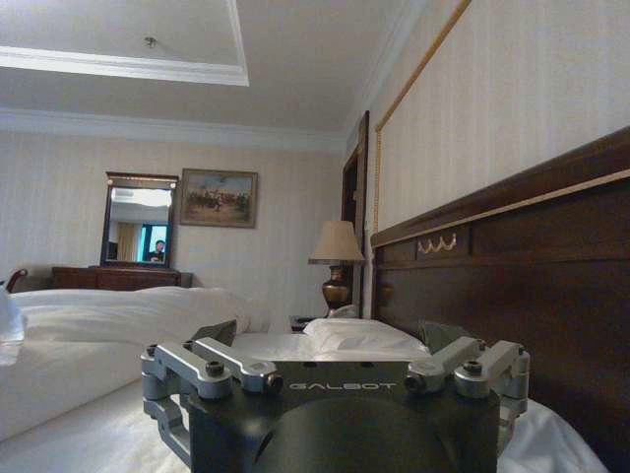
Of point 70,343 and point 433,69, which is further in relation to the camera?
point 433,69

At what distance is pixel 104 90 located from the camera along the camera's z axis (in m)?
3.363

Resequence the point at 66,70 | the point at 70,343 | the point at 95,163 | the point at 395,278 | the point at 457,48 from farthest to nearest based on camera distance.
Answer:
the point at 95,163 > the point at 66,70 > the point at 395,278 > the point at 457,48 > the point at 70,343

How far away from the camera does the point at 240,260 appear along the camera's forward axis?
3962mm

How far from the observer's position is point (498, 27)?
114.6 centimetres

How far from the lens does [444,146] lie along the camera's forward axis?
4.928ft

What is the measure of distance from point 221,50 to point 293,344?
7.520 ft

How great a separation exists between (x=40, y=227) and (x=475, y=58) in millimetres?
4160

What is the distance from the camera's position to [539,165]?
87.6 cm

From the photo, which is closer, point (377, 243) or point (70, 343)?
point (70, 343)

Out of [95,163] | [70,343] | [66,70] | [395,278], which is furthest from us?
[95,163]

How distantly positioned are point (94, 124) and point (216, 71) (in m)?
1.696

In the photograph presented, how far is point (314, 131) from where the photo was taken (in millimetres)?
4120

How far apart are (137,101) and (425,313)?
3.286m

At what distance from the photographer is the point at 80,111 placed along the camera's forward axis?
382.6 centimetres

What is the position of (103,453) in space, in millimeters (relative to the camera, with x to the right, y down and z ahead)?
(-358, 371, 661)

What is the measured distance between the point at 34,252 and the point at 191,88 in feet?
7.550

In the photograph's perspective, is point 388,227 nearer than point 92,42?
Yes

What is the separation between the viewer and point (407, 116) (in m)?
2.039

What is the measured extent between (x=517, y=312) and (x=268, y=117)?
3357 mm

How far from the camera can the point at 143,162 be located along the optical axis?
3.966 metres

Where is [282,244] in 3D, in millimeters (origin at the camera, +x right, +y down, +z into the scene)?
(-296, 54, 4010)

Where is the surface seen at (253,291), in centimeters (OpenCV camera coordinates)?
(-58.3, 52.6, 394.4)
